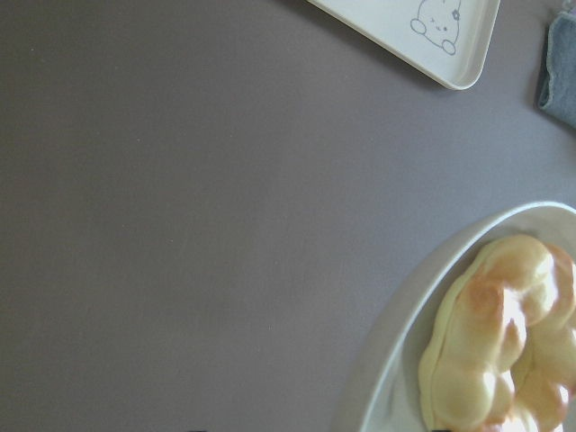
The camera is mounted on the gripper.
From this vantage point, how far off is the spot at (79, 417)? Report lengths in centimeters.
28.1
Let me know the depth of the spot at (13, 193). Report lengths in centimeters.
25.8
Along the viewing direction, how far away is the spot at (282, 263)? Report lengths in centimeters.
34.3
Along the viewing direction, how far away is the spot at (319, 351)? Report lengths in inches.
14.3
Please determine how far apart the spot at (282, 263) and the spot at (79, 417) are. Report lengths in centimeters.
17.8
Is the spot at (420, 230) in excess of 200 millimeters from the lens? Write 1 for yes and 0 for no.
1
